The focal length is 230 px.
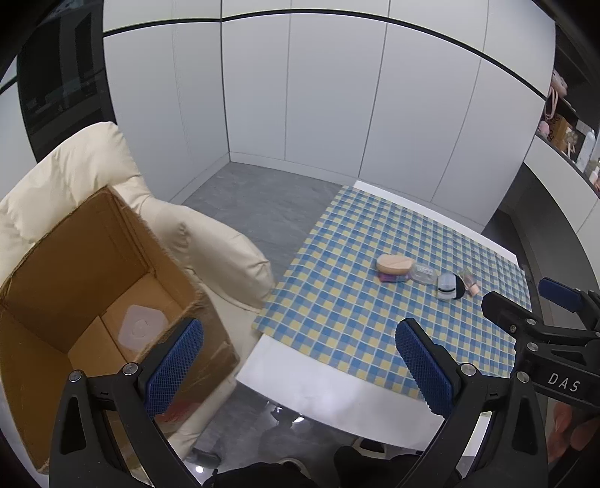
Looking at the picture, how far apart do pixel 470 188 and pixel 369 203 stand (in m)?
0.987

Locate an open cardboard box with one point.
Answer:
(86, 285)

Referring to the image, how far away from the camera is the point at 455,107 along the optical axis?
2.467 feet

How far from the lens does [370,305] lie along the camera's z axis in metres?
0.354

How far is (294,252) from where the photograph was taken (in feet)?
3.366

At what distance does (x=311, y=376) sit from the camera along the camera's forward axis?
0.920 feet

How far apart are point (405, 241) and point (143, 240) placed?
48.4 cm

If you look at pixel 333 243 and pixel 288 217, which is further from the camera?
pixel 288 217

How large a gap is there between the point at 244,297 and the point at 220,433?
21.25 inches

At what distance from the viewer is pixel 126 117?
62.2 centimetres

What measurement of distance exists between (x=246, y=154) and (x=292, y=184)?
0.417 metres

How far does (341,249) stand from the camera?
42.7 cm

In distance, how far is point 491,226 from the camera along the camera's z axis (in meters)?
1.264

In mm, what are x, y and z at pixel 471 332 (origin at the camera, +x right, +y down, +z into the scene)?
(320, 145, 318)

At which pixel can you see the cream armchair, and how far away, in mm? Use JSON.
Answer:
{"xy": [210, 247], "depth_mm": 343}

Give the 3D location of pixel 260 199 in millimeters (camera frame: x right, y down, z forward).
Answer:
(-209, -304, 1246)

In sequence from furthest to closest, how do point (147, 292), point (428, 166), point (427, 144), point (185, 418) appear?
point (428, 166) > point (427, 144) > point (147, 292) > point (185, 418)

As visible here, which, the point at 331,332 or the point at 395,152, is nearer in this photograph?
the point at 331,332

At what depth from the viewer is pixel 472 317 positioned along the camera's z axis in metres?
0.339
